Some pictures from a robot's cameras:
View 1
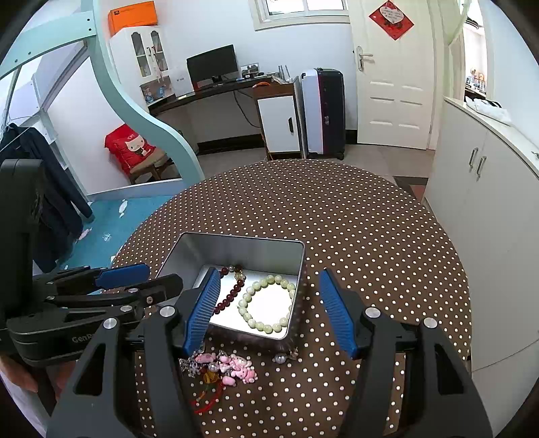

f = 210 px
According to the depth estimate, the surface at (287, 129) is 147cm from the camera.
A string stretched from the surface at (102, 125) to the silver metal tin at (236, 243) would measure 186cm.
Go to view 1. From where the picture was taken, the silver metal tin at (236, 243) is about 22cm away.
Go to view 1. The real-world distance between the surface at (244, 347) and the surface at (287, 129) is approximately 153cm.
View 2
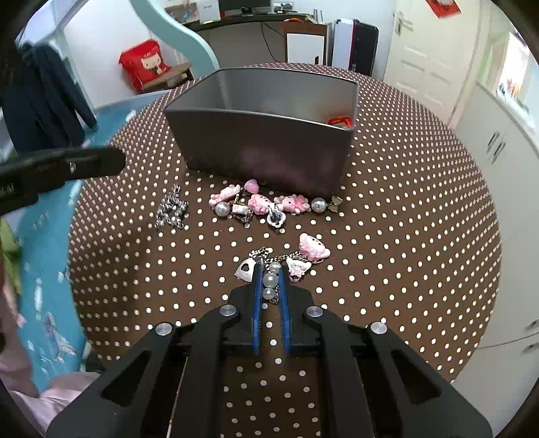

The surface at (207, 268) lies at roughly 14cm from the camera.
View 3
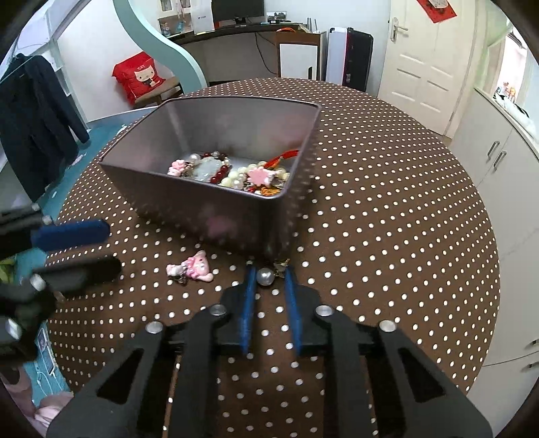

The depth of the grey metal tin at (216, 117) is 16cm.
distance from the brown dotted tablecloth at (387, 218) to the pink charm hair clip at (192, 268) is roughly 16cm
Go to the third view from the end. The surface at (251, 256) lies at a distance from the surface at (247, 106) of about 211cm.
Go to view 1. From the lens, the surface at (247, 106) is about 194cm away.
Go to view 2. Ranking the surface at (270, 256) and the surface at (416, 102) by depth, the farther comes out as the surface at (416, 102).
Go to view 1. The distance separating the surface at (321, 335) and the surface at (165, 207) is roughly 37cm.
